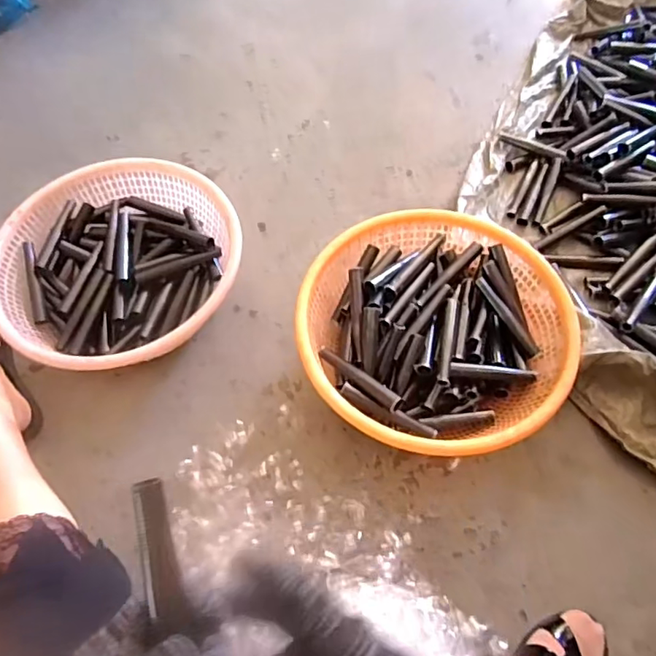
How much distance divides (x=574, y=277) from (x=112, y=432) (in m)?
0.83

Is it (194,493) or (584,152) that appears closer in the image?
(194,493)

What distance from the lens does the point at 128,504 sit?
2.641 ft

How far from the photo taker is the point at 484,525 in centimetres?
77.9

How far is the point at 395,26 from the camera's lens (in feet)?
4.46

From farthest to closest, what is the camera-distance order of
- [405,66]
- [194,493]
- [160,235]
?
[405,66] → [160,235] → [194,493]

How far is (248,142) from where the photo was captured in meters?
1.16

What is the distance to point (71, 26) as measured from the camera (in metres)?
1.35

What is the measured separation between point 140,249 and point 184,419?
0.32 meters

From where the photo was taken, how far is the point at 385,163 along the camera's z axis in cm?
112.4

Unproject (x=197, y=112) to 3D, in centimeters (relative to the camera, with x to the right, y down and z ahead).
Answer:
(-29.1, -47.7, 118.8)

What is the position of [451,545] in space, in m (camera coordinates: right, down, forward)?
(0.172, 0.304, 0.765)

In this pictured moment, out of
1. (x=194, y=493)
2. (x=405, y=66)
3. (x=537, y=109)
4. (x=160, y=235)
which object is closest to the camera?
(x=194, y=493)

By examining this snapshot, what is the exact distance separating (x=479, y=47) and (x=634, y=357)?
0.86 m

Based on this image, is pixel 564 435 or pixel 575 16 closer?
pixel 564 435

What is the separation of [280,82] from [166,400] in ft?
2.60

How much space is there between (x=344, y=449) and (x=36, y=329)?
54.2 centimetres

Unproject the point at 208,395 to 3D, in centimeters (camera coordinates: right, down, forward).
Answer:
(-19.7, 11.1, 88.3)

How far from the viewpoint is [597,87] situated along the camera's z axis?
1099mm

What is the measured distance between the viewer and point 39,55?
4.130 ft

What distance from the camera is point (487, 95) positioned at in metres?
1.20

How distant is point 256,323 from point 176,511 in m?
0.33
